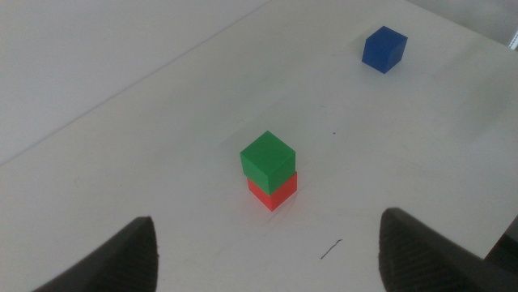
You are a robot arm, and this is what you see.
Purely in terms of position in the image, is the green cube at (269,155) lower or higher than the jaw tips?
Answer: higher
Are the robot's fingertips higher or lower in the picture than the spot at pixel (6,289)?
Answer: higher
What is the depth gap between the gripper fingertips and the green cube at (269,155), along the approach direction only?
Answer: 32.1 centimetres
